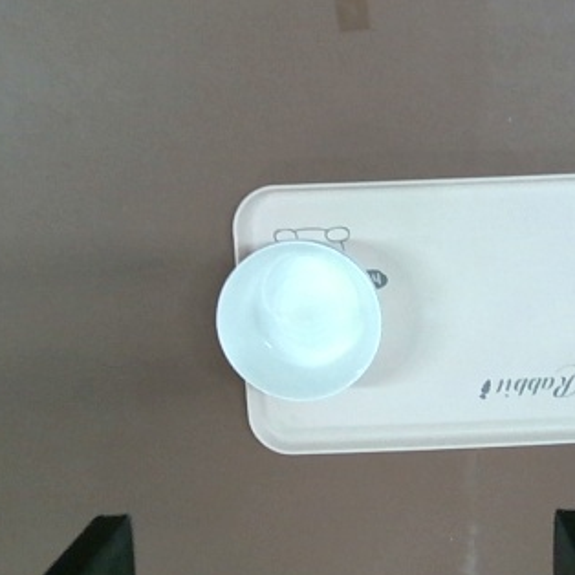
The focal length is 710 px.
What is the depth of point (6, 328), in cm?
57.1
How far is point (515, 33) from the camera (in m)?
0.534
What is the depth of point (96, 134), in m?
0.546
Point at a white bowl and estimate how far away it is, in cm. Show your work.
Pixel: (299, 317)
Edges: (216, 320), (379, 320)
Span in the image = 379 - 216 = 163 px
True span: about 11.9 cm
Distance = focal length * true span / span in the image = 710 * 11.9 / 163 = 51.8 cm
